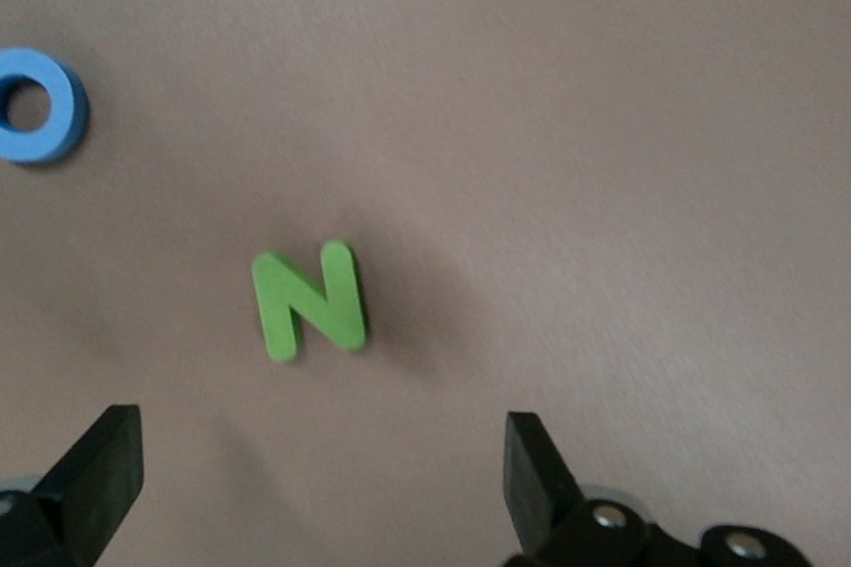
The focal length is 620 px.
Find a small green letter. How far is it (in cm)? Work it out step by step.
Pixel: (289, 297)
Edges: (260, 309), (360, 293)
Span in the image = √((360 − 260)² + (309 − 293)²) = 101 px
Actual span ≈ 3.0 cm
Distance from the camera = focal length × actual span / span in the image = 620 × 3.0 / 101 = 18.4 cm
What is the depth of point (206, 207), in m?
0.186
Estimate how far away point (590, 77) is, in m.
0.181
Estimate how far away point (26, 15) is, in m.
0.184
